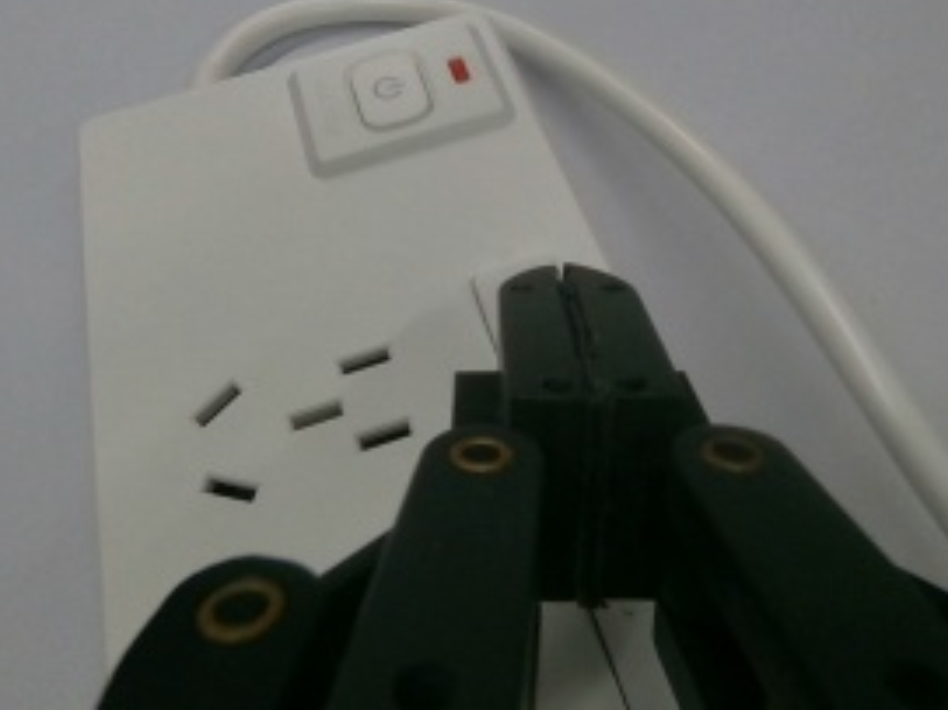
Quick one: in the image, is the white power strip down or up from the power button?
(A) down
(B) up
(A)
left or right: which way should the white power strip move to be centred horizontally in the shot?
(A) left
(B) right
(B)
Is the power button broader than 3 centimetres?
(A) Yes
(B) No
(B)
